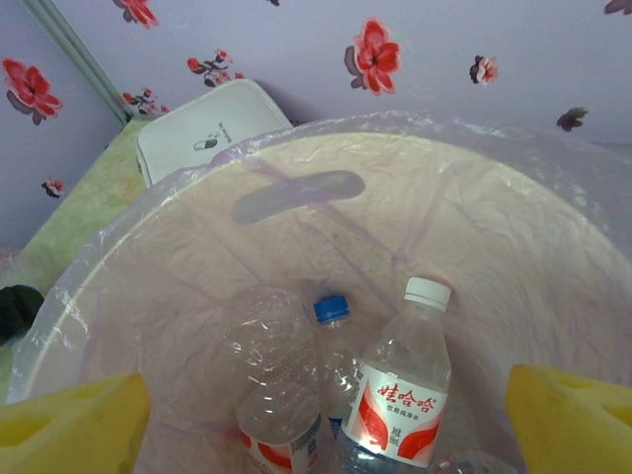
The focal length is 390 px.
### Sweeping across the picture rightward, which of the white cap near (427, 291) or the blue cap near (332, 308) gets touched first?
the blue cap

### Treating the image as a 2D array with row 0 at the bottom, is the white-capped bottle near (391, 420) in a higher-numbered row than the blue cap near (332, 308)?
no

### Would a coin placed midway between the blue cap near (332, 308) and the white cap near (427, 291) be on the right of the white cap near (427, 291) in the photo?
no

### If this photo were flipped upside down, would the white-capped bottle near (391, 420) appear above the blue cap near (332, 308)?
yes

